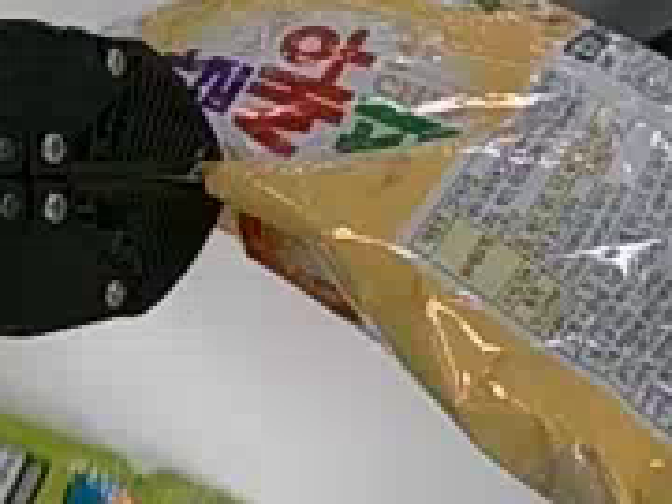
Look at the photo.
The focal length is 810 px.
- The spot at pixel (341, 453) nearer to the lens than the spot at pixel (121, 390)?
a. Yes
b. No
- b.
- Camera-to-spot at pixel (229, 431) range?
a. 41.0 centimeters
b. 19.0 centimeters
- a.
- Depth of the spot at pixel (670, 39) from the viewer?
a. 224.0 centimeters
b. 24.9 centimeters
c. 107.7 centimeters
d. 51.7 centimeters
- a.
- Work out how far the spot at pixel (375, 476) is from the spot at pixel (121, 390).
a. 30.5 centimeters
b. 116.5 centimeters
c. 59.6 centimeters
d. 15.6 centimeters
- d.
